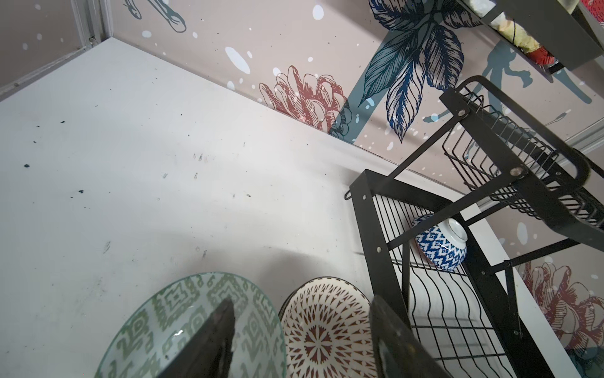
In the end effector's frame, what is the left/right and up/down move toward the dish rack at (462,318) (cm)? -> 28.6cm right, then 27.6cm down.
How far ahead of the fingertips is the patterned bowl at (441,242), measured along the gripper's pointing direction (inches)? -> 10.0in.
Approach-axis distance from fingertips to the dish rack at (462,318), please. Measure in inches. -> 6.7in.
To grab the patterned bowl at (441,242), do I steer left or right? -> Right.
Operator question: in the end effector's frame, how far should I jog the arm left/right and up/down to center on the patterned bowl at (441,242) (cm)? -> 27.1cm right, then 18.8cm down.
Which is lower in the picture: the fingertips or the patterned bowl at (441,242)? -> The fingertips.
